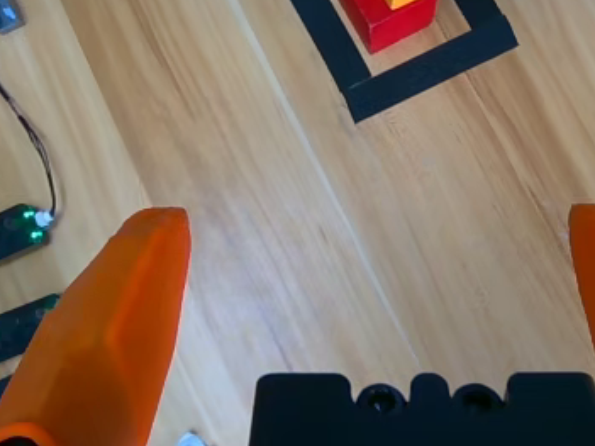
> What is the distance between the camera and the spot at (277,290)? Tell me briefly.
35.9 cm or so.
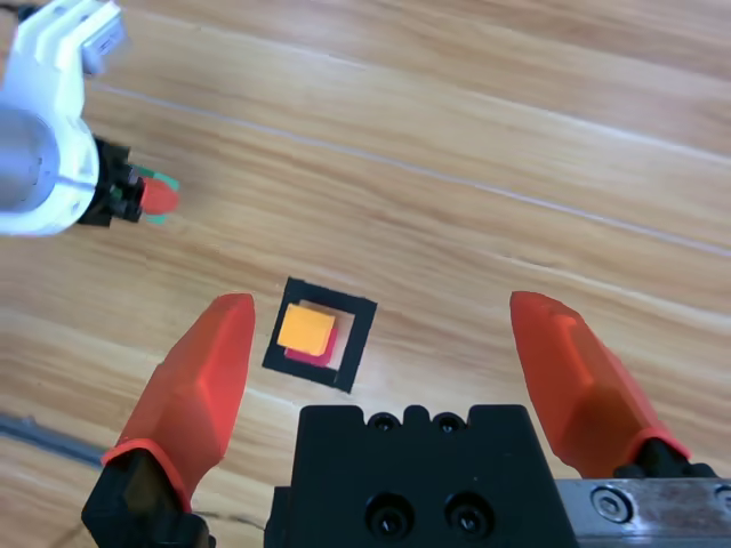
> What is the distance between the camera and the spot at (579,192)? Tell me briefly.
48.2 cm or so.
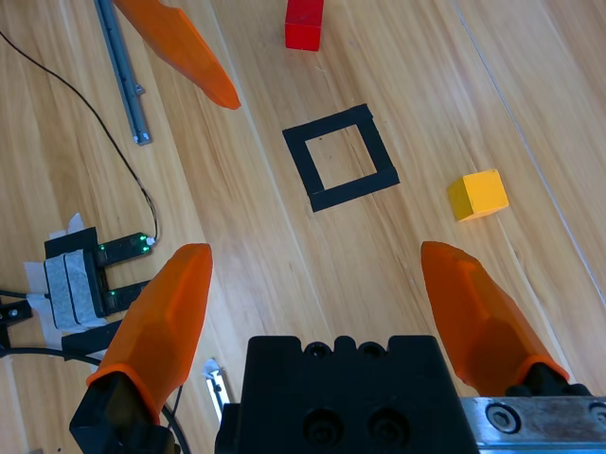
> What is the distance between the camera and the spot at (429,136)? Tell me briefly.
42.3 cm or so.
